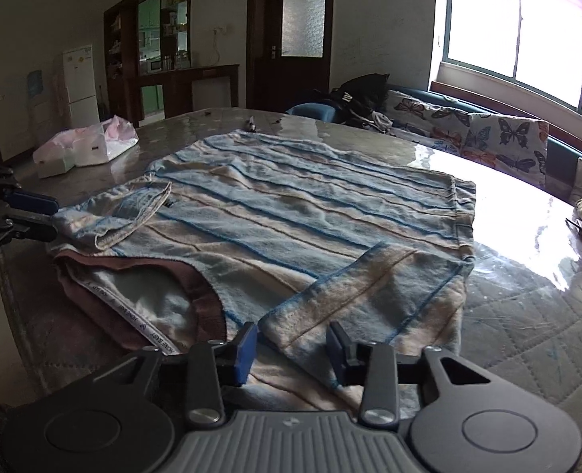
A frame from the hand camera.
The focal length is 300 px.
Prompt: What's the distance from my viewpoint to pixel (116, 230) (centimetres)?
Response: Approximately 24.4 centimeters

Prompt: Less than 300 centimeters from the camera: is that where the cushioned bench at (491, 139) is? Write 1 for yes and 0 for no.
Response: 1

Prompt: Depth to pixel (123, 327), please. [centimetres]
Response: Approximately 16.7 centimeters

